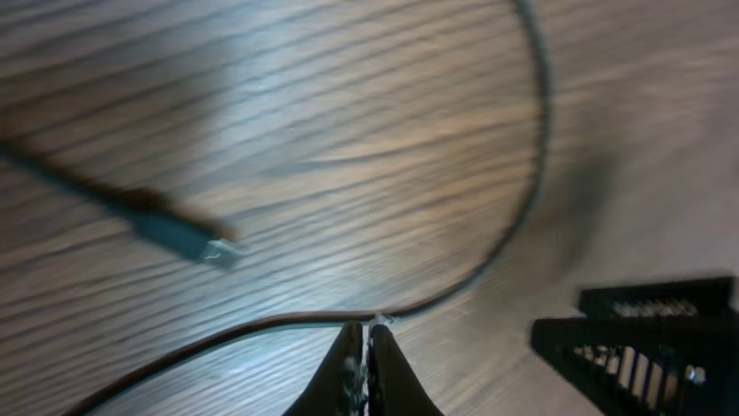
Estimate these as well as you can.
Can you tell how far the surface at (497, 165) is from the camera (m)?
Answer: 0.201 m
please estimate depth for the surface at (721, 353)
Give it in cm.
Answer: 12.9 cm
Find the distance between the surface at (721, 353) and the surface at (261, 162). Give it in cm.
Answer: 17.9 cm
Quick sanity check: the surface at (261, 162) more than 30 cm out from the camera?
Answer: no
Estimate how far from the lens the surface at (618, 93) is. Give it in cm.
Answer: 22.6 cm
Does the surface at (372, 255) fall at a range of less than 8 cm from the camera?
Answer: no
